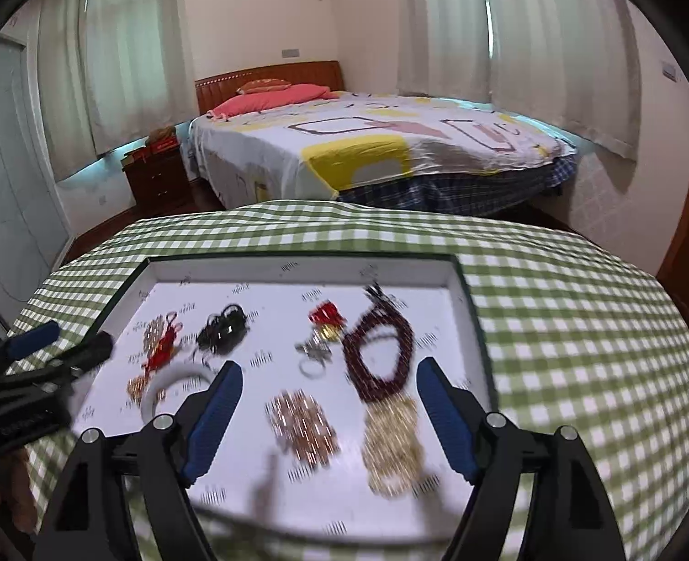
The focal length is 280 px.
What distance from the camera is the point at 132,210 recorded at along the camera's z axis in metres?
1.854

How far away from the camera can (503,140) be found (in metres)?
0.771

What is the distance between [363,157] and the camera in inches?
18.13

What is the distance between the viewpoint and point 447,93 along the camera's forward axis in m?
1.400

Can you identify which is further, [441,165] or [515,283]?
[441,165]

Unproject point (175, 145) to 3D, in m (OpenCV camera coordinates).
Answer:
(-1.182, -0.982, 1.565)

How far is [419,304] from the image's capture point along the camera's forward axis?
23.6cm

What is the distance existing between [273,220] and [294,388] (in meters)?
0.268

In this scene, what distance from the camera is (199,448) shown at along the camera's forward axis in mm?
63

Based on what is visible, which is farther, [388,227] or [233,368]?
[388,227]

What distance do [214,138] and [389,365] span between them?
3.990ft

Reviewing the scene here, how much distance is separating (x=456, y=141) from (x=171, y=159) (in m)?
1.882

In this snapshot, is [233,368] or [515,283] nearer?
[233,368]

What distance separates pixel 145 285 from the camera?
0.860ft

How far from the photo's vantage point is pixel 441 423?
0.085m

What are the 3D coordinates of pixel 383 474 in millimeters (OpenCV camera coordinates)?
(24, 108, 129)

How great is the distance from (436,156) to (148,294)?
58.2 cm

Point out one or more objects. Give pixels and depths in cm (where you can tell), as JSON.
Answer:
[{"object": "tray", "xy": [472, 327], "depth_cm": 18.2}, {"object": "pearl ring", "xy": [313, 359]}, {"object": "dark red bead bracelet", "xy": [378, 354]}]
